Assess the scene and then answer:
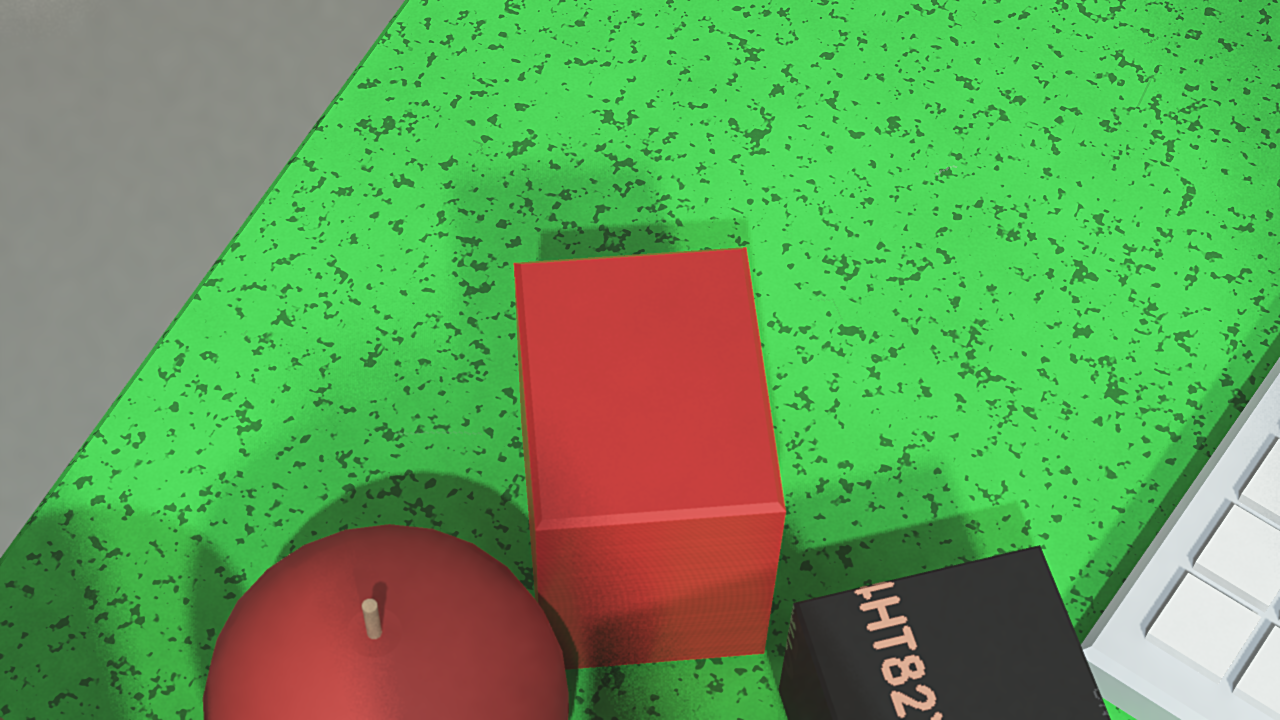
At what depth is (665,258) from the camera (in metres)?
0.43

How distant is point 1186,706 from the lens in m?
0.43

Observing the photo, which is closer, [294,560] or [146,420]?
[294,560]

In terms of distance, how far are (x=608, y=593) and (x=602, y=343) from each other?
0.152 ft

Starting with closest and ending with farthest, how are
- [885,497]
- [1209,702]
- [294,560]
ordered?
[294,560], [1209,702], [885,497]

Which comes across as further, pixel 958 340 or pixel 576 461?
pixel 958 340

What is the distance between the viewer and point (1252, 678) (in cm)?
43.1

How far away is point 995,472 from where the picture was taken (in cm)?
47.4

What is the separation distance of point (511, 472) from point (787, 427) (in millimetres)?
59

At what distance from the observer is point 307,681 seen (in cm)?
38.2

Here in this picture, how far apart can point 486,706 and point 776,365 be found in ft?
0.42

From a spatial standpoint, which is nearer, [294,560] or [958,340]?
[294,560]

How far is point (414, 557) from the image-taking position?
0.40 m

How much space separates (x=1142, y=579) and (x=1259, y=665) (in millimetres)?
28

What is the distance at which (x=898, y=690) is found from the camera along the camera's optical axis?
0.40 m

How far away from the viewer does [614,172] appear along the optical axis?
514mm

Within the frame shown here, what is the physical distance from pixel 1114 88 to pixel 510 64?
14.1 cm

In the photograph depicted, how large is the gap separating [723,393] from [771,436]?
12 mm

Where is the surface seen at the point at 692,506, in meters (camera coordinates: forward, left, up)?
(0.398, -0.009, -0.026)

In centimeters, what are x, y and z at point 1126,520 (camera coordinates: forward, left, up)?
(46.8, -10.0, -3.3)

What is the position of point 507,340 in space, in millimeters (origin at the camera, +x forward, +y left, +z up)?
(489, 29, 4)

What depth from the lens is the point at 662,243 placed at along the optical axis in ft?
1.65

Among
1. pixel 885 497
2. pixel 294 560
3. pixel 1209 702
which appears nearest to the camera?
pixel 294 560
